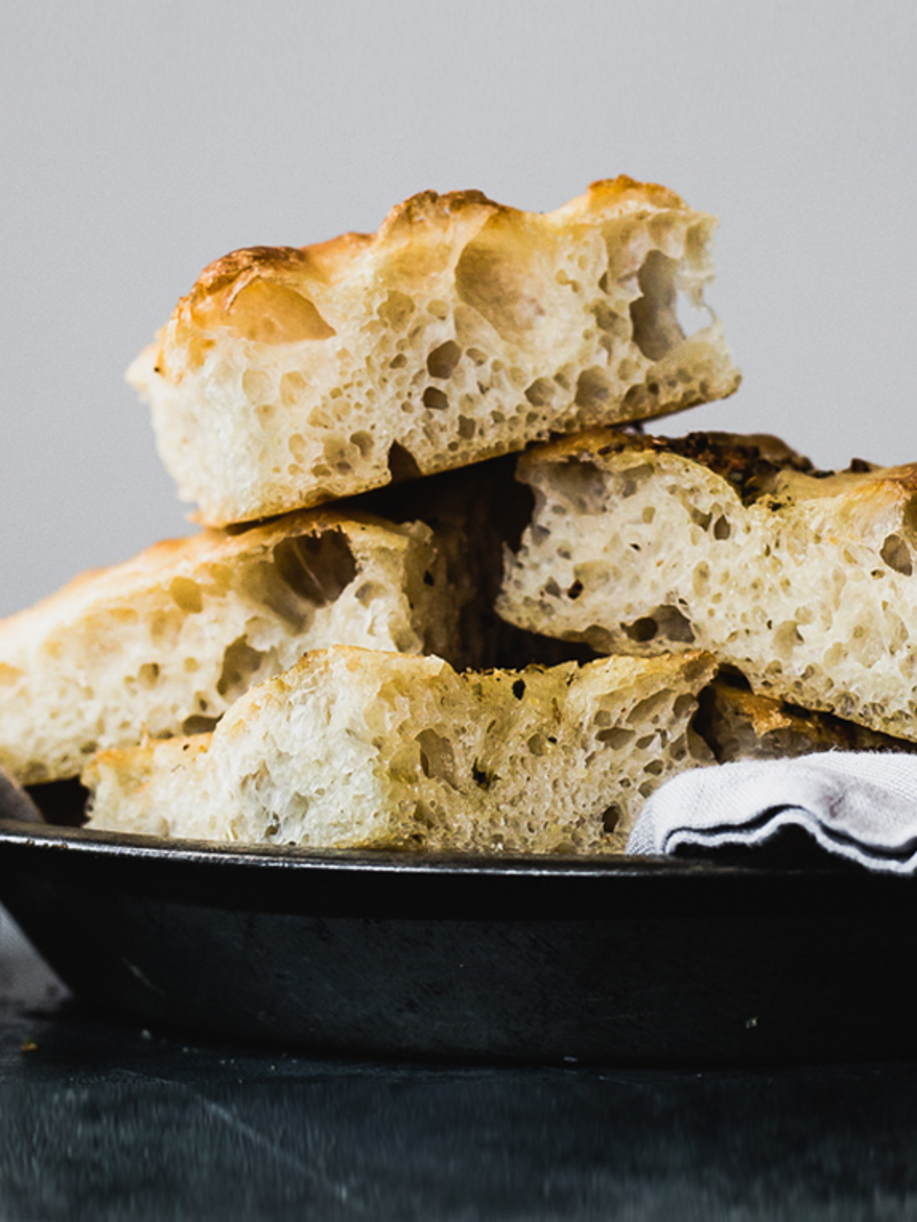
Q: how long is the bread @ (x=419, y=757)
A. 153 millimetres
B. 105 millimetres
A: B
